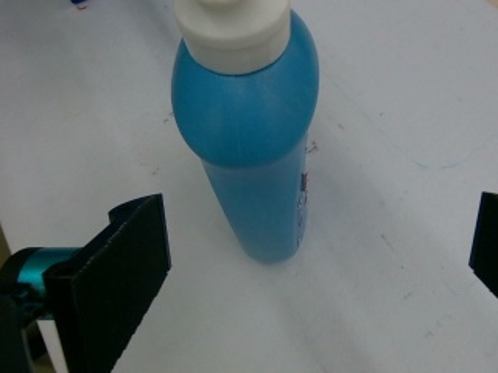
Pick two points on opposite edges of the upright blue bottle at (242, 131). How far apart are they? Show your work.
Actual size ≈ 4.2 cm
Opposite edges: (179, 131), (307, 131)
Size in pixels = 307 - 179 = 128 px
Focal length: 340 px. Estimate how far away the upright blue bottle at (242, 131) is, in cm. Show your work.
Distance from the camera = focal length · actual size / size in pixels = 340 · 4.2 / 128 = 11.2 cm
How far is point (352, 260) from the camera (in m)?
0.248
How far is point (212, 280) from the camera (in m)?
0.243
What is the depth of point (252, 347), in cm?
22.5
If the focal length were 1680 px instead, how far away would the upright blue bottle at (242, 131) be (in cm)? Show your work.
Distance from the camera = focal length · actual size / size in pixels = 1680 · 4.2 / 128 = 55.1 cm
